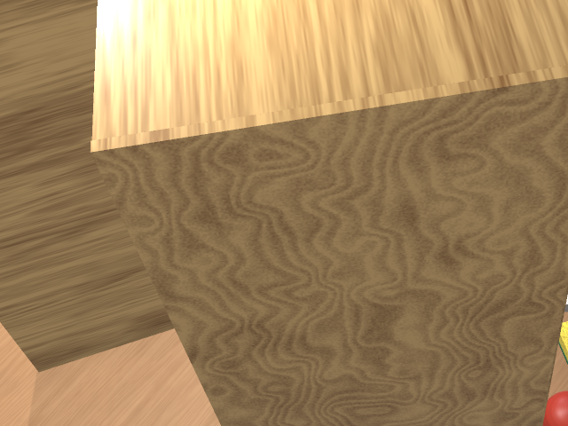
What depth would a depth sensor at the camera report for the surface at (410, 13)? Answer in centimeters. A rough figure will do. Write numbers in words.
fifty-seven centimetres
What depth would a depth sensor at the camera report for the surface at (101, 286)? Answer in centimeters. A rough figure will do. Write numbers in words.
one hundred eleven centimetres
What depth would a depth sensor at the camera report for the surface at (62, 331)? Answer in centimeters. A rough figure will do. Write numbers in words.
one hundred fifteen centimetres
